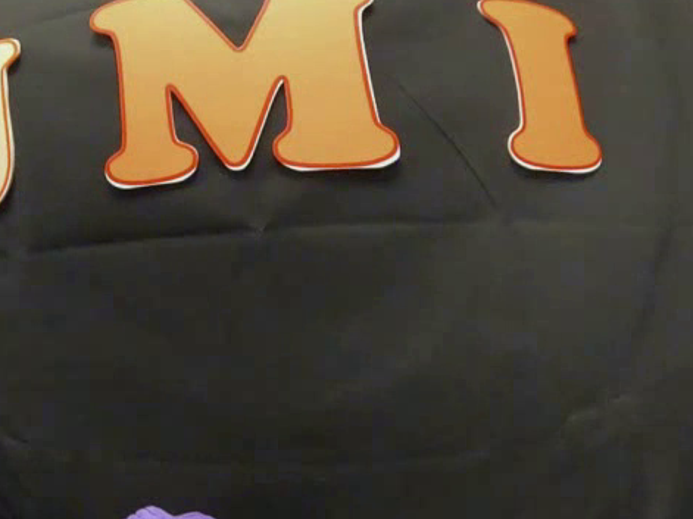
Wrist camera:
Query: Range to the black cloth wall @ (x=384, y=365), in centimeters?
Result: The depth is 61 cm.
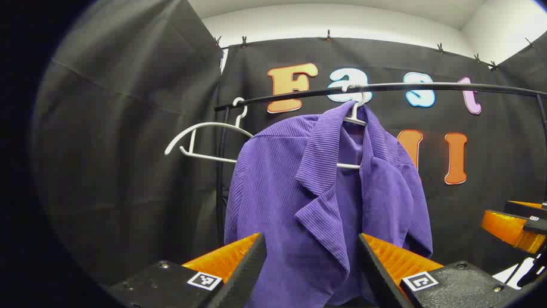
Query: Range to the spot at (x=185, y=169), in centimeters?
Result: The depth is 77 cm.
